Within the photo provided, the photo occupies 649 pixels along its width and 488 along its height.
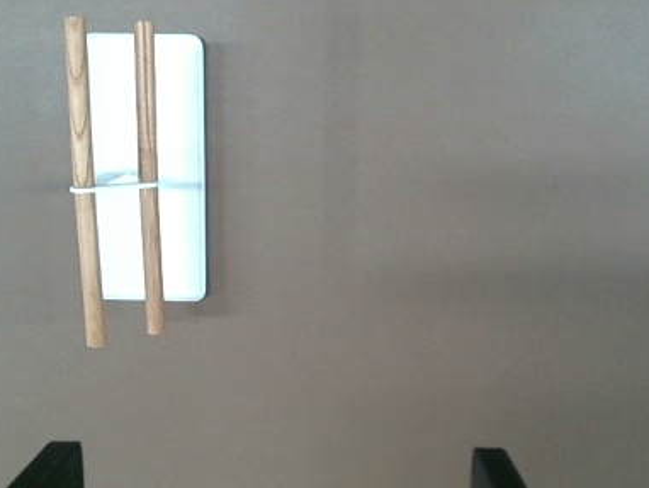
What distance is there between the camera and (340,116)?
588 millimetres

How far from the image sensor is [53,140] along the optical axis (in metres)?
0.591

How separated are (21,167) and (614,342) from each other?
0.580 metres

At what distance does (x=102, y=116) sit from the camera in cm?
58.3

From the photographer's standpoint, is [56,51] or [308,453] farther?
[308,453]

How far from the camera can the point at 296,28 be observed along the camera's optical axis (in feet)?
1.879

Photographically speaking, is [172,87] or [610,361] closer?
[172,87]

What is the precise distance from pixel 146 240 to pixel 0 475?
33.8 cm

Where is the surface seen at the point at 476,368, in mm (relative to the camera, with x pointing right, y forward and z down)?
(147, 638, 120)

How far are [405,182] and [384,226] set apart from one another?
45mm

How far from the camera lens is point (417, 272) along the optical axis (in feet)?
2.029

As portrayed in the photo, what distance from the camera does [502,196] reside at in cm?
60.4

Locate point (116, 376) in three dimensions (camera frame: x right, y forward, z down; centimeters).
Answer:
(-20.2, 63.8, 12.9)

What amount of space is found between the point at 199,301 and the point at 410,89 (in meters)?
0.276

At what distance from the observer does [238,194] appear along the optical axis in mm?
602

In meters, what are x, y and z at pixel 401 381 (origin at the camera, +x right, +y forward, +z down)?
(0.075, 0.641, 0.133)

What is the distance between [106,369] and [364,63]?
1.241 feet

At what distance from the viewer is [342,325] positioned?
2.062 feet

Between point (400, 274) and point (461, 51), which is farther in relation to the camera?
point (400, 274)

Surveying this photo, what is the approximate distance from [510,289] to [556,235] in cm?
6.6

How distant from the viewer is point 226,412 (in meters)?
0.646
